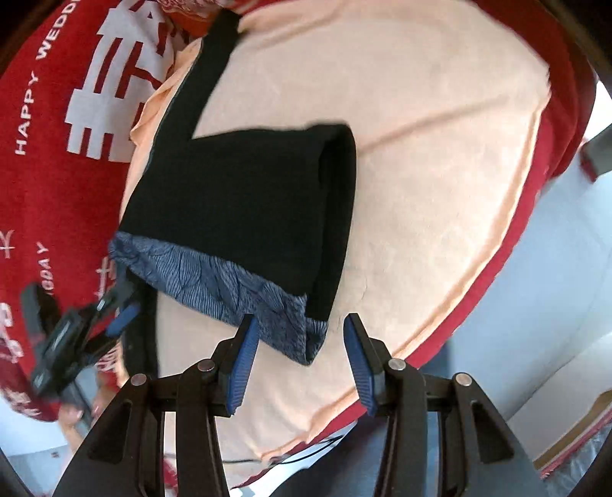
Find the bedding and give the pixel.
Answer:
[57, 172]

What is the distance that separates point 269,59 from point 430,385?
0.234 metres

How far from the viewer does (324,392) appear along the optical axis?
0.515 feet

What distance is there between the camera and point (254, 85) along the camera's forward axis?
5.93 inches

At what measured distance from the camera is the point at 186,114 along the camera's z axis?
22.5cm

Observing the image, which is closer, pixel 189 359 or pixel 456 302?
pixel 456 302

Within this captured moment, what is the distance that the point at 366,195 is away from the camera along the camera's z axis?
0.118 m

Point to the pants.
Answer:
(237, 191)

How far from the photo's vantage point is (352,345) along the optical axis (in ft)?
0.317

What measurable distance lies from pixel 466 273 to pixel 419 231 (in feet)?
0.113

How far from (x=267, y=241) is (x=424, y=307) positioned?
0.331 feet

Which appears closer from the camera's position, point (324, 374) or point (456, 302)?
point (456, 302)

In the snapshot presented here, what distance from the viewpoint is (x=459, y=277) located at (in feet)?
0.335

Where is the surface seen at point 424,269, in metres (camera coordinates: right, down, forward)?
(0.064, 0.005, 0.110)

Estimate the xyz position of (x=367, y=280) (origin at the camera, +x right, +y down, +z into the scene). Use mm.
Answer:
(37, 12, 126)

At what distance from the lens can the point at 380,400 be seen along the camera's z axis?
0.063 m

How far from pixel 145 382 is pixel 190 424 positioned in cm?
2.9

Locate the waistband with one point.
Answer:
(230,291)

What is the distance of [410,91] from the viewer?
0.308ft

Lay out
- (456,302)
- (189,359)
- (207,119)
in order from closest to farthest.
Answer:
(456,302) < (207,119) < (189,359)
